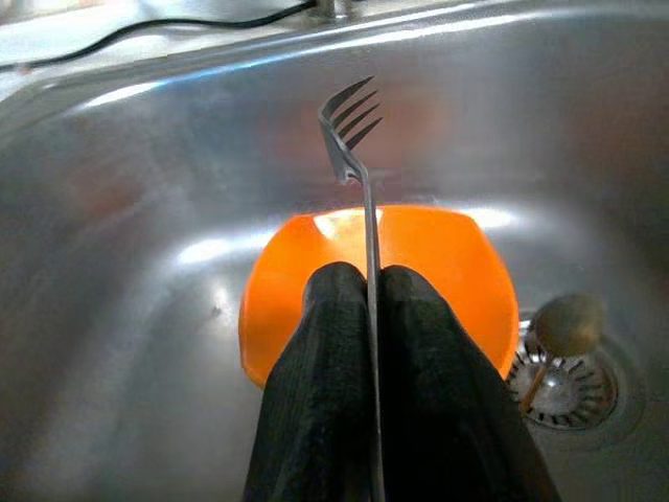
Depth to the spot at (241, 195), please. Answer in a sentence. Its depth is about 38.1 cm.
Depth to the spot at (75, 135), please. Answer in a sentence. Its depth is about 30.7 cm.
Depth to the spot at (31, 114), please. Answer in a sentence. Its depth is about 30.2 cm.
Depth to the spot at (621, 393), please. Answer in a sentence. Its depth is about 27.2 cm.
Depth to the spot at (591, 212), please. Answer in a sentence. Its depth is about 33.3 cm.
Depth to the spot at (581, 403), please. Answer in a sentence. Its depth is about 27.6 cm.
